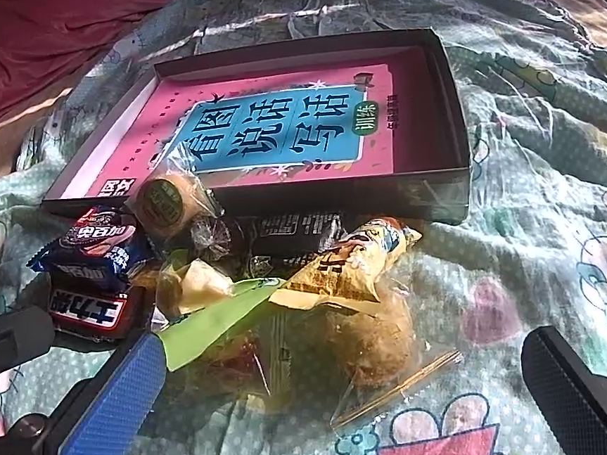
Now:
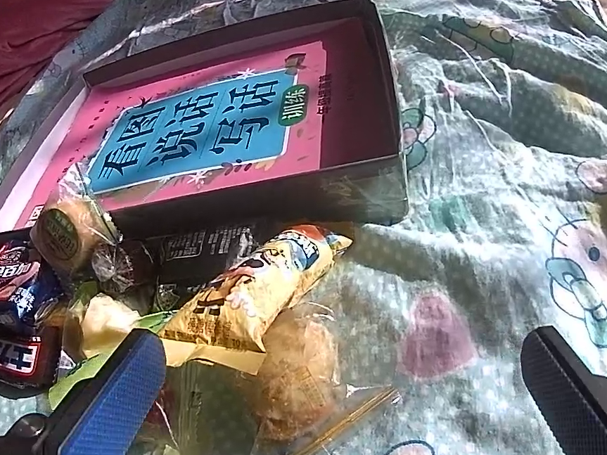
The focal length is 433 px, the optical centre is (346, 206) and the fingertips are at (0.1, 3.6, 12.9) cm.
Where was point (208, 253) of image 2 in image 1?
[303, 232]
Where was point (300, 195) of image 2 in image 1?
[378, 194]
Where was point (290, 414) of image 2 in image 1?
[379, 363]
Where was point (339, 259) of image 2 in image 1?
[410, 249]
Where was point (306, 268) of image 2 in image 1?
[390, 251]
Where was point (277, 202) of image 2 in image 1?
[354, 197]
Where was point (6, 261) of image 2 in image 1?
[95, 223]
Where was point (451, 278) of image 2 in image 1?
[503, 269]
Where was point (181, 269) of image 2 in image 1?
[275, 244]
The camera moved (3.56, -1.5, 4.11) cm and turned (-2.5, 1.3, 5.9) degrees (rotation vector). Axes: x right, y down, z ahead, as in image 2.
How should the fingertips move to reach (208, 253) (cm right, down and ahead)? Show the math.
In image 1: (303, 232)
Lens distortion: small
Without the rotation = (303, 232) rotated by (2.5, -1.3, -5.9) degrees = (295, 218)
Parallax in x = 295 − 208 = 87 px
Pixels from centre = 295 − 346 = -51 px
Depth = (focal length × move right − pixels from centre × move ahead) ÷ parallax = (433 × 3.56 − (-51) × 4.11) ÷ 87 = (1541.48 − (-209.61)) ÷ 87 = 1751.09 ÷ 87 = 20.1 cm
Right of the camera ≈ -6.6 cm
Down from the camera ≈ 2.3 cm
Offset = (right, down, depth) − fingertips = (-6.6, 2.3, 20.1) − (0.1, 3.6, 12.9) = (-6.7, -1.3, 7.2) cm
Between the fingers? no
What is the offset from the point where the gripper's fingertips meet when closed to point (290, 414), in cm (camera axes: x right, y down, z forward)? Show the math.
In image 1: (379, 363)
Lens distortion: too large to triangulate
Depth by eye ≈ 13.7 cm
Right of the camera ≈ -1.9 cm
Down from the camera ≈ 7.2 cm
Offset = (right, down, depth) − fingertips = (-1.9, 7.2, 13.7) − (0.1, 3.6, 12.9) = (-2.0, 3.6, 0.8) cm
Between the fingers? no
